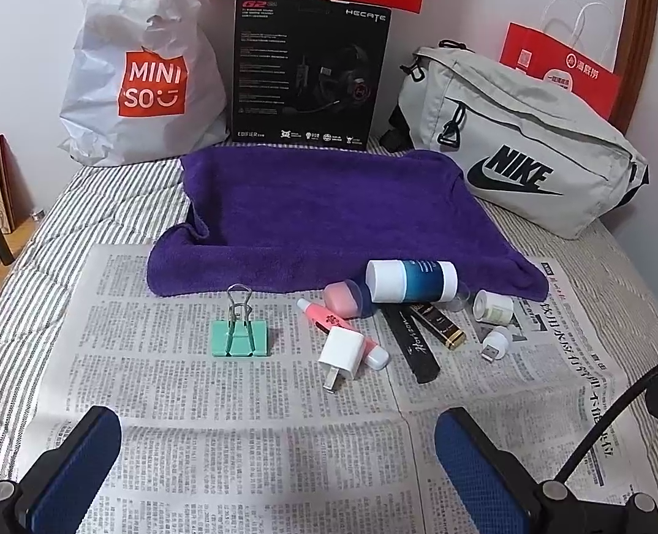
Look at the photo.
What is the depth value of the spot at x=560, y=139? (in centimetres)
44.4 centimetres.
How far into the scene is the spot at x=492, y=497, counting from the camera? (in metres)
0.071 metres.
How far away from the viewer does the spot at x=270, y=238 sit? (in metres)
0.375 metres.
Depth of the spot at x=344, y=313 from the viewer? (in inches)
12.2 inches.
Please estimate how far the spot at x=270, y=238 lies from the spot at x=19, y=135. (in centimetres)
61.4 centimetres.
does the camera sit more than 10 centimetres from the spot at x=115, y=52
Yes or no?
Yes.
